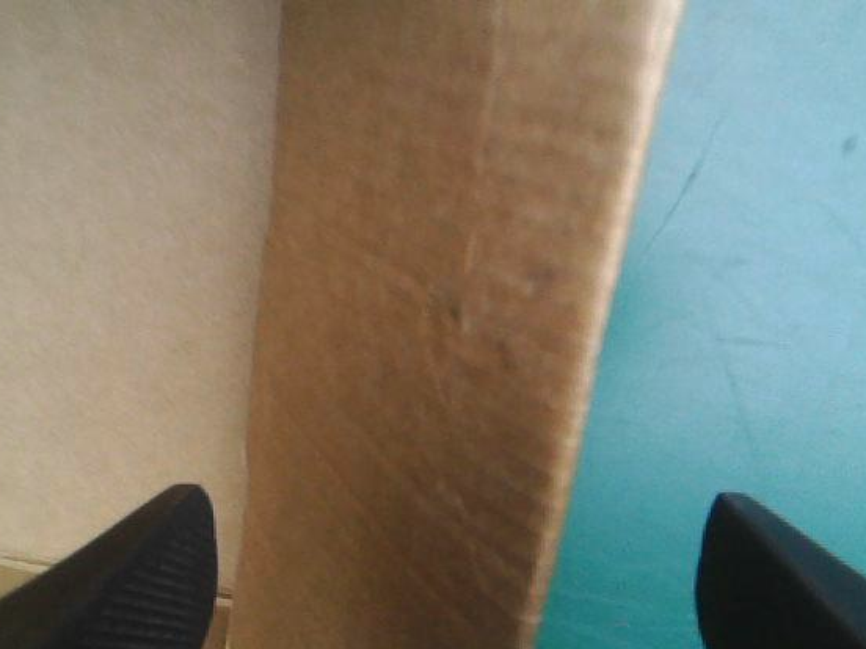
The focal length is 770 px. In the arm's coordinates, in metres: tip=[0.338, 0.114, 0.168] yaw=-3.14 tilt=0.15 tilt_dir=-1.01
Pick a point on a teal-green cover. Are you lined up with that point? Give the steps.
Teal-green cover: at (777, 356)
Spot straight below the gripper: (480, 385)
Gap right in the image: about 0.076 m
Gap up in the image: about 0.010 m
Image right, in the arm's axes = (cos(yaw), sin(yaw)) = (cos(-3.14), sin(-3.14)) = (-1.000, -0.002)
Image up, in the arm's axes = (-sin(yaw), cos(yaw)) = (0.002, -1.000)
Move = gap right * image right + gap up * image up = 0.076 * (-1.000, -0.002) + 0.010 * (0.002, -1.000) = (-0.076, -0.010) m
New position = tip + move = (0.338, 0.114) + (-0.076, -0.010) = (0.262, 0.104) m
Length of the move = sqrt((-0.076)^2 + (-0.010)^2) = 0.077 m
Lined up (within 0.02 m)? 0.077 >= 0.02, so no
